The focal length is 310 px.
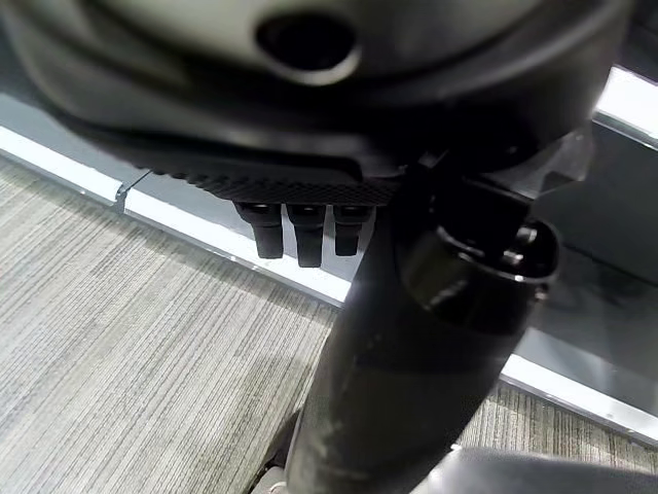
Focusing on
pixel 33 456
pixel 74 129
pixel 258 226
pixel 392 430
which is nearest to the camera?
pixel 74 129

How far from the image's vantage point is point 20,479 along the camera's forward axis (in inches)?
16.15

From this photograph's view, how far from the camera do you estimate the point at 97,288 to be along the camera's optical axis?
1.806 feet

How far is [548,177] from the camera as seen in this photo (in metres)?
0.06

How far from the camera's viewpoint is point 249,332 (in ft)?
1.86

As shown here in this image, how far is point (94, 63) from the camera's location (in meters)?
0.06

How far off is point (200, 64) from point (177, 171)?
0.02m

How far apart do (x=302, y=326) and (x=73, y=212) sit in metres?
0.50

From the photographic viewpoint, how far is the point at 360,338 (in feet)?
0.25

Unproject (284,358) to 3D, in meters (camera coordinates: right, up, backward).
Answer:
(-0.107, -0.177, -0.557)

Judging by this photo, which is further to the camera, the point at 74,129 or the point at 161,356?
the point at 161,356

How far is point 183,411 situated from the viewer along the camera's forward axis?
19.30 inches

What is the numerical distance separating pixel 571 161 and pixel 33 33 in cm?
11.3

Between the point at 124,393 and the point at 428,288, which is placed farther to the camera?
the point at 124,393

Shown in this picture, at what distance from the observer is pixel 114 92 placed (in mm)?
58

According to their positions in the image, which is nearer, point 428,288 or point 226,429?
point 428,288

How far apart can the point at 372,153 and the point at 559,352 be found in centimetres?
59.2

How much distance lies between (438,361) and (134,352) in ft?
1.94

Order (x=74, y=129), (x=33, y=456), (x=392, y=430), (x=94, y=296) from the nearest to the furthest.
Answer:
(x=74, y=129) → (x=392, y=430) → (x=33, y=456) → (x=94, y=296)

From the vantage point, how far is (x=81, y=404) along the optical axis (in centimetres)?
46.8

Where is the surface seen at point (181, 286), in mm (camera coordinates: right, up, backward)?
(-303, -51, -582)

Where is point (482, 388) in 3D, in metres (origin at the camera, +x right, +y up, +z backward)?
(0.033, -0.030, -0.074)

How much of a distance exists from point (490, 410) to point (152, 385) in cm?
59.2
